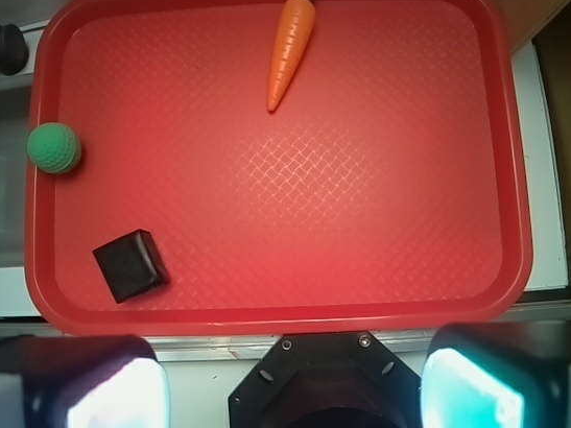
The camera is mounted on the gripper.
Query: Depth to point (222,290), please. A rough figure will do. Reply in plain English.
Result: Point (222,290) has a depth from the camera of 278mm.
Query: Tell me the distance from the viewpoint to point (404,111). A rough figure will do. Reply in plain English.
Result: Looking through the camera, point (404,111) is about 294mm away.
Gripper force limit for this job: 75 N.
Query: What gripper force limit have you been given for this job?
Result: The gripper force limit is 75 N.
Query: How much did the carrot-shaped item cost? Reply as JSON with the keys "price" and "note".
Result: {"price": null, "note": "I can't tell the price from a photo."}
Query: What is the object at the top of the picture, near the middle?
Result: It's an orange carrot, possibly a toy one.
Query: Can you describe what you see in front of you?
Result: I'm looking down at a red tray with a textured surface and rounded corners. It holds an orange carrot, a green textured ball and a black block, with much of the tray left empty. Parts of my gripper show along the bottom edge of the view.
